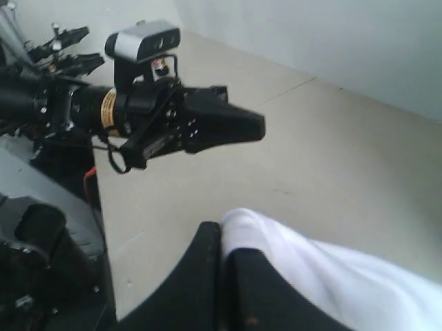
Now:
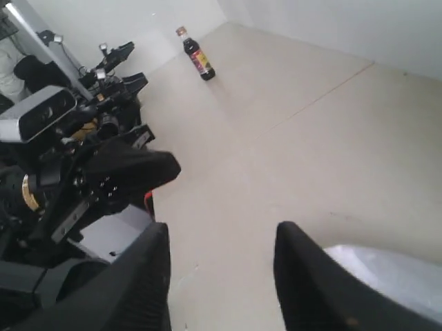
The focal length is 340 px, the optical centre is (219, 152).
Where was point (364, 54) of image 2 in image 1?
[308, 70]
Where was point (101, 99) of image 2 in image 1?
[53, 71]
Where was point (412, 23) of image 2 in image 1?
[352, 44]
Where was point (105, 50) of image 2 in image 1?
[57, 29]
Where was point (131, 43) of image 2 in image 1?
[86, 28]
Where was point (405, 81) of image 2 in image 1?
[341, 94]
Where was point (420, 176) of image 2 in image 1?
[348, 164]
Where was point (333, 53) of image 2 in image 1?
[282, 67]
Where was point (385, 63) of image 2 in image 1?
[325, 79]
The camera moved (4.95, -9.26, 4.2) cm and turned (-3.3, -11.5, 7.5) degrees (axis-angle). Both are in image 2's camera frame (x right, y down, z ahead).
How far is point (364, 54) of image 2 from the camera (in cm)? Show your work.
In image 1: (308, 70)
Lens distortion: small
With the camera's turn undone = (308, 70) rotated by (3.3, 11.5, -7.5) degrees = (374, 25)
Shift in y = 25 - 54 = -29 px
Pixels from centre = 25 - 152 = -127 px
Depth = (focal length * move down - pixels from centre * move ahead) / shift = (340 * (-9.26) - (-127) * 4.2) / (-29) = (-3148.4 - (-533.4)) / (-29) = -2615 / (-29) = 90.2 cm
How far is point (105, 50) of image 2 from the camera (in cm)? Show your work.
In image 1: (57, 29)
Lens distortion: small
With the camera's turn undone = (57, 29) rotated by (3.3, 11.5, -7.5) degrees = (117, 33)
Shift in y = 33 - 50 = -17 px
Pixels from centre = 33 - 152 = -119 px
Depth = (focal length * move down - pixels from centre * move ahead) / shift = (340 * (-9.26) - (-119) * 4.2) / (-17) = (-3148.4 - (-499.8)) / (-17) = -2648.6 / (-17) = 155.8 cm
